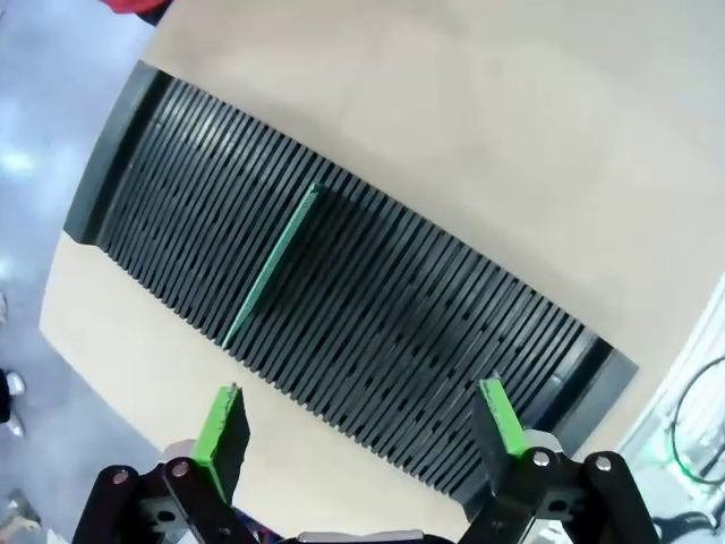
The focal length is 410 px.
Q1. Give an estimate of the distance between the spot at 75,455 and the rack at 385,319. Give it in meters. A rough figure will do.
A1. Roughly 1.63 m.

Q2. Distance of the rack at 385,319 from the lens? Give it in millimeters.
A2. Roughly 298 mm.

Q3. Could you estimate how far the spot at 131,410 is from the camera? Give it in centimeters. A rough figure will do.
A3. Roughly 37 cm.

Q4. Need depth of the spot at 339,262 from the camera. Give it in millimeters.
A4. Roughly 300 mm.

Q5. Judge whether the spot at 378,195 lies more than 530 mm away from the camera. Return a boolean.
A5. False

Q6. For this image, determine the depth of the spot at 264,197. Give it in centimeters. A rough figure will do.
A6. Roughly 30 cm.

